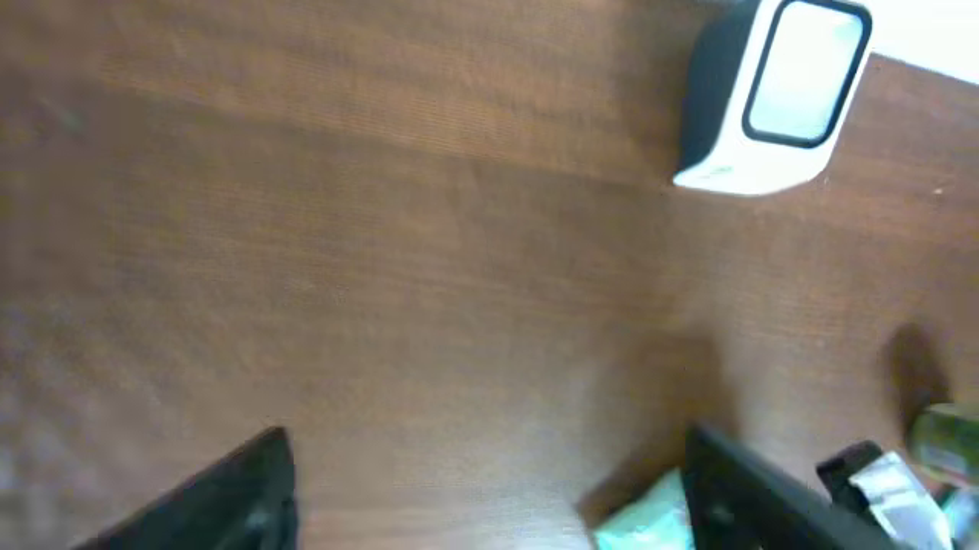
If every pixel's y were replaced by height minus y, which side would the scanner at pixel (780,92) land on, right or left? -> right
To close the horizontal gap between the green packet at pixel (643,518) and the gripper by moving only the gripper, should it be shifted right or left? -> right
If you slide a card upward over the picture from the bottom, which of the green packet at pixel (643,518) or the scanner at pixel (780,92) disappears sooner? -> the green packet
